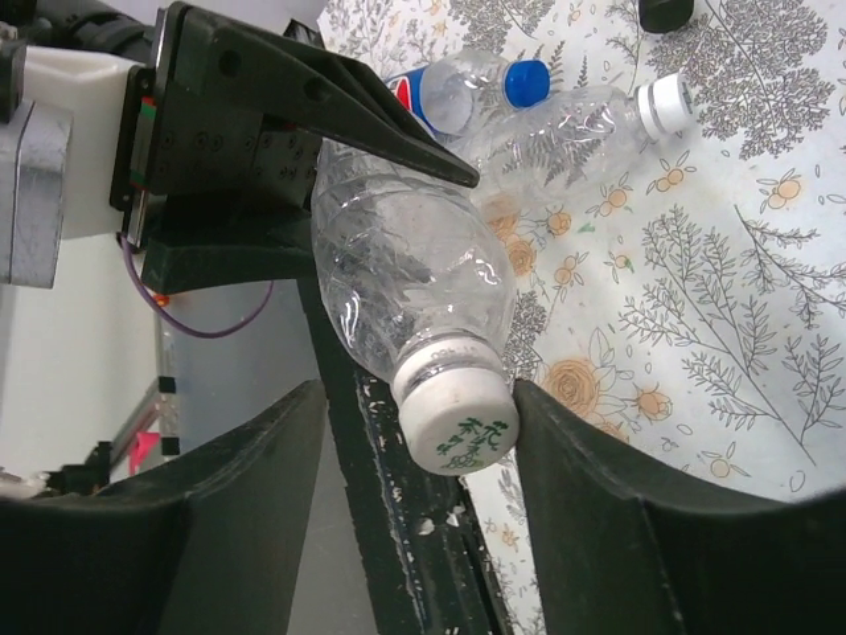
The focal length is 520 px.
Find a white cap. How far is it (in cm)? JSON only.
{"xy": [665, 99], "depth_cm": 27.5}
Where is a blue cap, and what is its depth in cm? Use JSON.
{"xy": [526, 78], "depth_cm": 35.2}
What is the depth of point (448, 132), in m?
0.428
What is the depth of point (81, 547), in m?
0.048
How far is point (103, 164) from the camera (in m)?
0.169
